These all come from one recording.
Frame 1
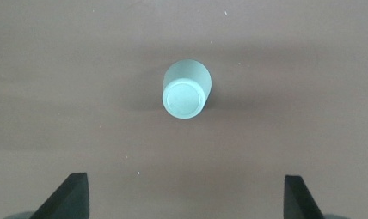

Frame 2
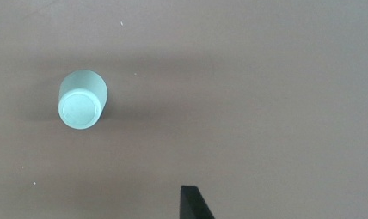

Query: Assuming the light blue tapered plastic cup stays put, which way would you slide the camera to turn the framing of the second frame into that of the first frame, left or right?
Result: Left.
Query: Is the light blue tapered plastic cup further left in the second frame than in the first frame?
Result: Yes.
